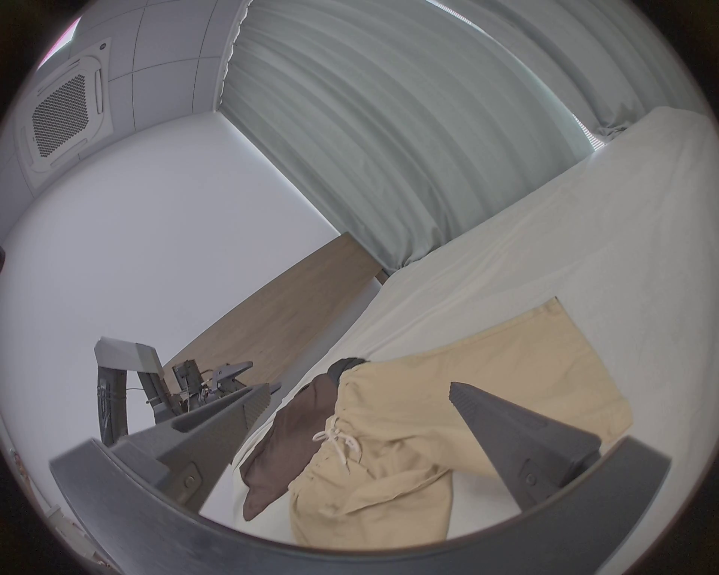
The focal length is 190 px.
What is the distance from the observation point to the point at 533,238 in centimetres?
40.1

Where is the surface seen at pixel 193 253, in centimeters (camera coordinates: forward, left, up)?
(89.6, 94.2, 19.6)

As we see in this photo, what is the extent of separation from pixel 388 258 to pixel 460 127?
0.931 m

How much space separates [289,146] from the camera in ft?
3.987

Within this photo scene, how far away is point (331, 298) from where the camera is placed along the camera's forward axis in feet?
3.813

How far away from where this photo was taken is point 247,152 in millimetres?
1327

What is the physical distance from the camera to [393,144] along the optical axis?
922 mm

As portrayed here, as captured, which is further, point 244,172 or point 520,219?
point 244,172

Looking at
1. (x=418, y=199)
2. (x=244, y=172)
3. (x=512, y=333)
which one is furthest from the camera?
(x=244, y=172)

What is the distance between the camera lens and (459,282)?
55.5 centimetres

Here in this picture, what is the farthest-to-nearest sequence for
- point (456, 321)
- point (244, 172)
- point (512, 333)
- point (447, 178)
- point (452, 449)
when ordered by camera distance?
point (244, 172), point (447, 178), point (456, 321), point (512, 333), point (452, 449)

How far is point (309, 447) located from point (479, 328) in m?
0.436

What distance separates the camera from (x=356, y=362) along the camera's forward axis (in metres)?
0.545

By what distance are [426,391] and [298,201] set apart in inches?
59.66

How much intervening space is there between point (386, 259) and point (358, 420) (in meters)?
1.216

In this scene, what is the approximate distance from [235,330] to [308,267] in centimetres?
55.1

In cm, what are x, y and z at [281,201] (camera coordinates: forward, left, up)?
(132.7, 57.4, 64.5)

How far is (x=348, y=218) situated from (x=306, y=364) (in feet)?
3.332

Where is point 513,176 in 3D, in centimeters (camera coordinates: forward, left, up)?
(68.2, -73.0, 52.5)

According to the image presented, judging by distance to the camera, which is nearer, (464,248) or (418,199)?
(464,248)

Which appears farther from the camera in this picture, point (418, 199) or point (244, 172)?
point (244, 172)

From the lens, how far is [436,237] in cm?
109.0

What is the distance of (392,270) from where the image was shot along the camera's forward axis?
1.414m
